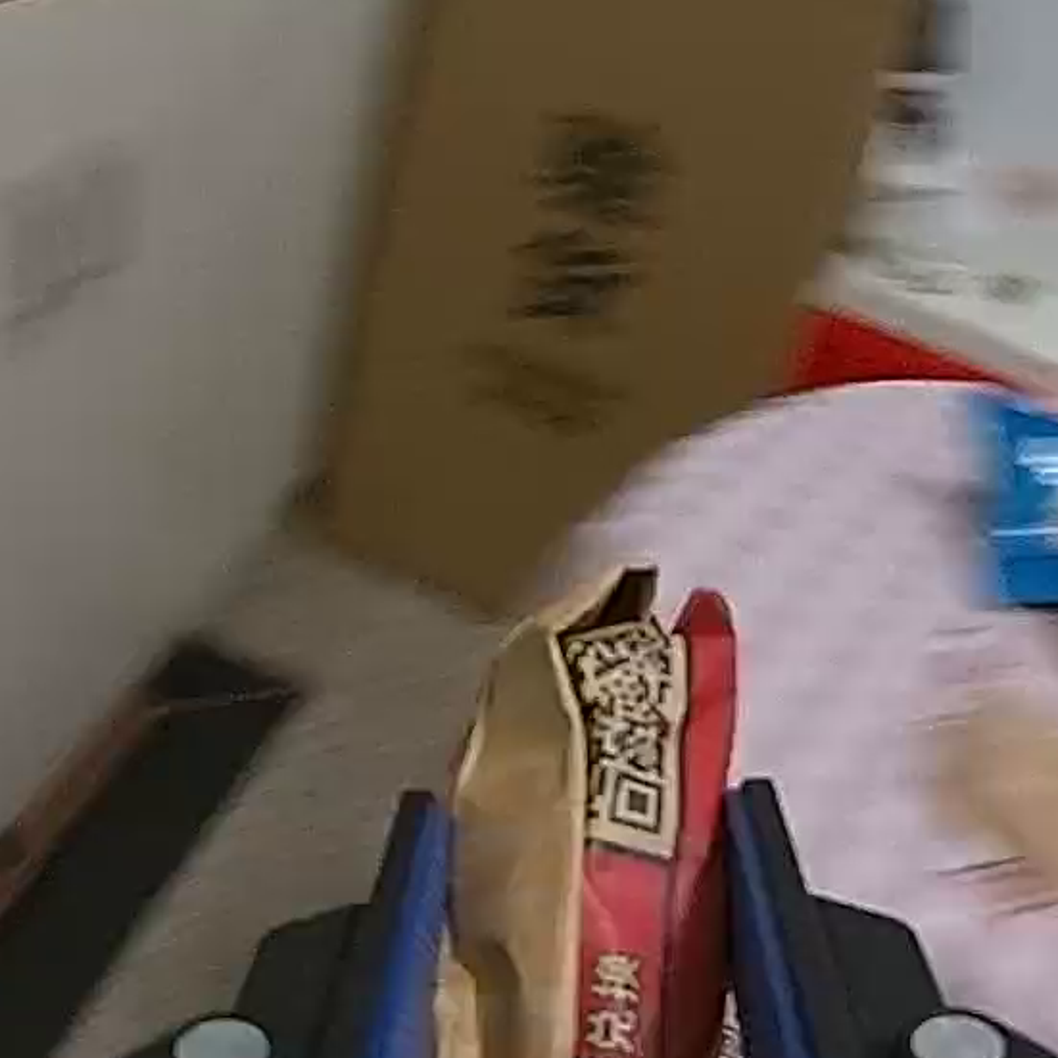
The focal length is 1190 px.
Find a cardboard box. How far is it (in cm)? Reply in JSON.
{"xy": [638, 106], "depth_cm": 103.5}
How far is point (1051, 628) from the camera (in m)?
0.395
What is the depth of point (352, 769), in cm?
114.9
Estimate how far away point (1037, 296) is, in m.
1.660
